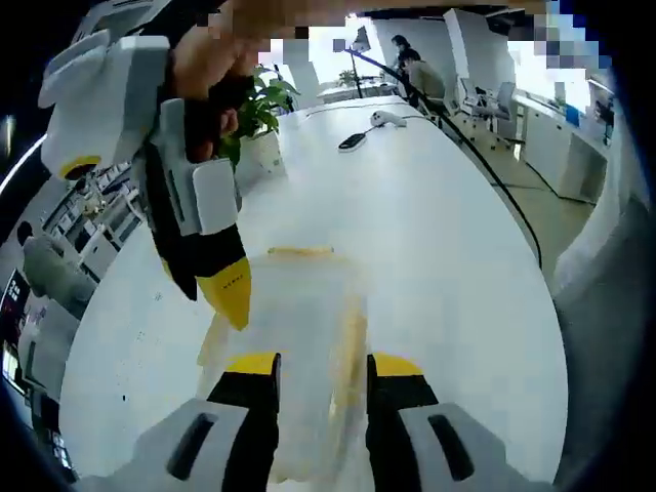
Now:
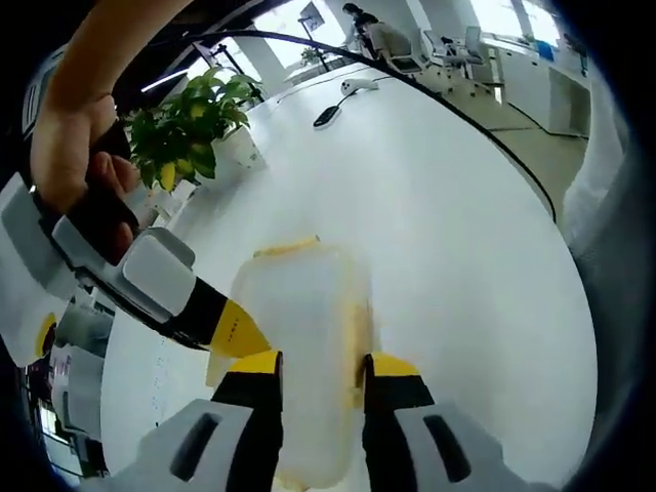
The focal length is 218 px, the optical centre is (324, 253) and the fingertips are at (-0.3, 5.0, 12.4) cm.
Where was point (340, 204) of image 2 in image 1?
[352, 226]
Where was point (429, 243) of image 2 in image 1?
[427, 276]
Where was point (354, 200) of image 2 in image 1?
[365, 225]
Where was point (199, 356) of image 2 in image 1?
[192, 333]
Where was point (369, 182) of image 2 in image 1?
[382, 212]
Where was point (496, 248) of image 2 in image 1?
[486, 292]
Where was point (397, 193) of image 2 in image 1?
[406, 226]
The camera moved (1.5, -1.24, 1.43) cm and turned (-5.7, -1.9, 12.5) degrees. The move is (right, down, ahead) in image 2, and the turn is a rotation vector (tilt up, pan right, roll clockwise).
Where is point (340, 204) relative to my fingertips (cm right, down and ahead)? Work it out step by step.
Same point in image 1: (352, 226)
Lens distortion: too large to triangulate
Depth ≈ 28.7 cm
Right of the camera ≈ 2.2 cm
Down from the camera ≈ -6.7 cm
Offset = (right, down, depth) - fingertips = (2.2, -6.7, 28.7) - (-0.3, 5.0, 12.4) = (2.5, -11.7, 16.3) cm
Would closing now pinch that exact spot? no
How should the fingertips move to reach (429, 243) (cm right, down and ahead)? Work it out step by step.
Same point in image 1: (427, 276)
Lens distortion: too large to triangulate
Depth ≈ 20.2 cm
Right of the camera ≈ 10.7 cm
Down from the camera ≈ -1.1 cm
Offset = (right, down, depth) - fingertips = (10.7, -1.1, 20.2) - (-0.3, 5.0, 12.4) = (11.0, -6.1, 7.8) cm
Would closing now pinch that exact spot? no
